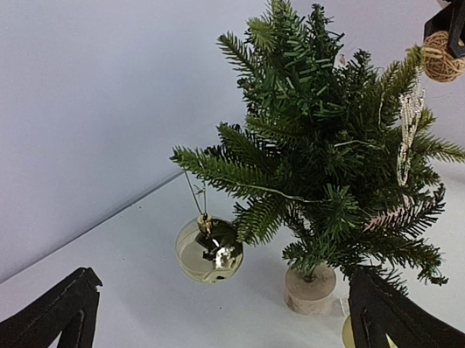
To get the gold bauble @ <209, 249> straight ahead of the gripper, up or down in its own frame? Down
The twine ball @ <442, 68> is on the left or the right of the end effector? Right
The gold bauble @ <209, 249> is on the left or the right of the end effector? Left
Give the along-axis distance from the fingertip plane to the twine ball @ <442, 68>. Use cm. Approx. 19.4 centimetres
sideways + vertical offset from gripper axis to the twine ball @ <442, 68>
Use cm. 22.5 centimetres to the right, 4.5 centimetres up
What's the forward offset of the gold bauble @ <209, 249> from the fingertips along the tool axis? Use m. Approx. 0.100 metres
